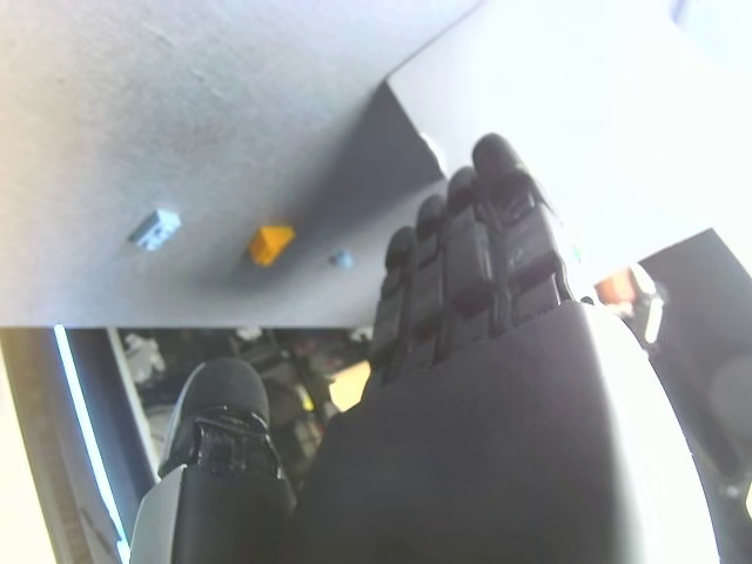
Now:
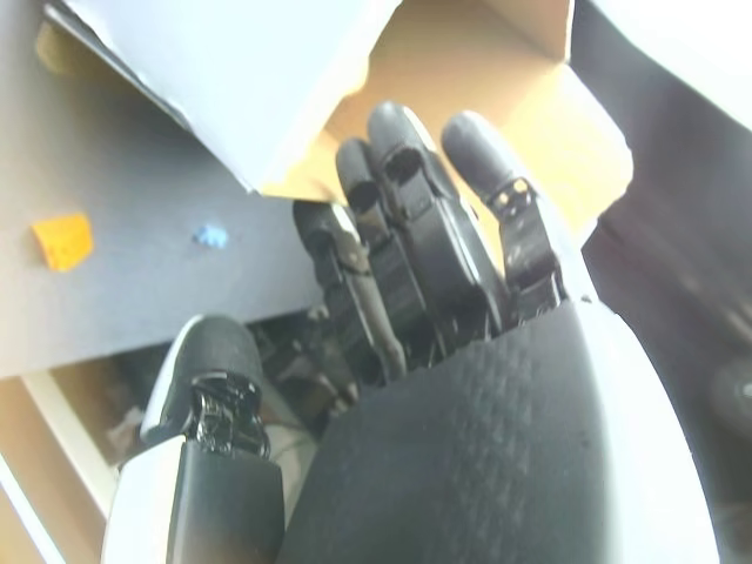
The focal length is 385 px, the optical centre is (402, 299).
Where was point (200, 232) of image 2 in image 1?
[339, 255]
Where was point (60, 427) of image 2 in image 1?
[122, 374]
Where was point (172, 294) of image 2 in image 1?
[289, 294]
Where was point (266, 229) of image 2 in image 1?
[374, 262]
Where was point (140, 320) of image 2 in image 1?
[258, 307]
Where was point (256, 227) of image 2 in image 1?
[370, 259]
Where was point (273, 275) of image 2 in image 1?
[353, 296]
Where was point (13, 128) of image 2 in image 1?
[304, 170]
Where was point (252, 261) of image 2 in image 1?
[349, 282]
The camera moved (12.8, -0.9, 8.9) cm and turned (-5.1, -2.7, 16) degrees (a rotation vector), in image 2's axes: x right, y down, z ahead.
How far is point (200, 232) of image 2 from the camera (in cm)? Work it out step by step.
Same point in image 1: (339, 255)
Lens distortion: small
Without the rotation = (339, 255) rotated by (5.1, 2.7, -16) degrees = (342, 238)
Parallax in x = 342 - 200 = 142 px
Pixels from centre = 342 - 402 = -60 px
Depth = (focal length * move right - pixels from centre * move ahead) / parallax = (385 * 12.8 - (-60) * 8.9) / 142 = (4928 - (-534)) / 142 = 5462 / 142 = 38.5 cm
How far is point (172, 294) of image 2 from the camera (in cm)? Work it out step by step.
Same point in image 1: (289, 294)
Lens distortion: small
Without the rotation = (289, 294) rotated by (5.1, 2.7, -16) degrees = (306, 289)
Parallax in x = 306 - 172 = 134 px
Pixels from centre = 306 - 402 = -96 px
Depth = (focal length * move right - pixels from centre * move ahead) / parallax = (385 * 12.8 - (-96) * 8.9) / 134 = (4928 - (-854.4)) / 134 = 5782.4 / 134 = 43.2 cm
